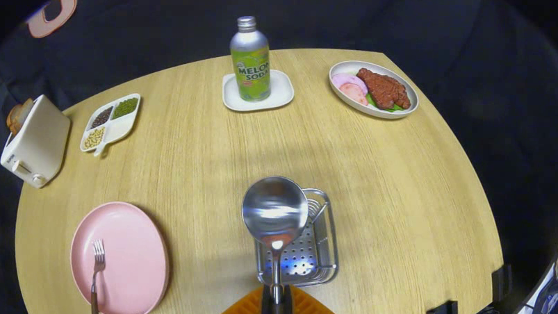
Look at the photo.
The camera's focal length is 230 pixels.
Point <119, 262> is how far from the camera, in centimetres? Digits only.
24.6
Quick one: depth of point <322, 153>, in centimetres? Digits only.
35.2
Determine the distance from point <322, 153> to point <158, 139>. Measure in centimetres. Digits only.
29.7
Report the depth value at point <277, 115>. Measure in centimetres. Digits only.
40.1
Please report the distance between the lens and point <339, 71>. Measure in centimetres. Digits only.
46.3
